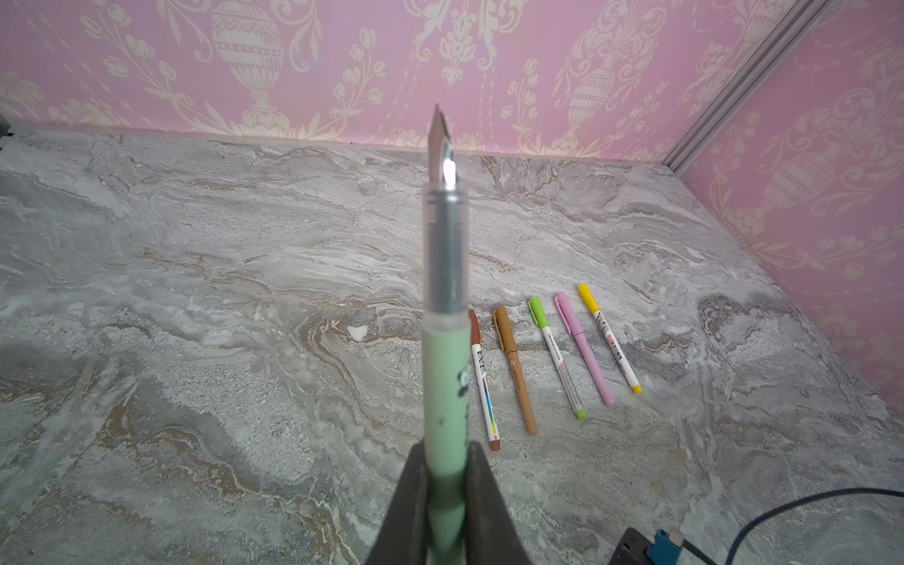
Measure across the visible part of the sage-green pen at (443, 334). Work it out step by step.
Real size ~ 1.1 cm
Endpoints: (422, 334), (470, 334)
Size in the image = 470 - 422 = 48 px
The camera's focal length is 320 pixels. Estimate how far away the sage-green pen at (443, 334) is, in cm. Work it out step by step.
Distance = focal length * real size / size in the image = 320 * 1.1 / 48 = 7.3 cm
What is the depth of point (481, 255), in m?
0.445
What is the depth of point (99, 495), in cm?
22.6
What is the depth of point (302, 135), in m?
0.523
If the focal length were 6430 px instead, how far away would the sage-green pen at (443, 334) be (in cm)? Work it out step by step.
Distance = focal length * real size / size in the image = 6430 * 1.1 / 48 = 147.4 cm
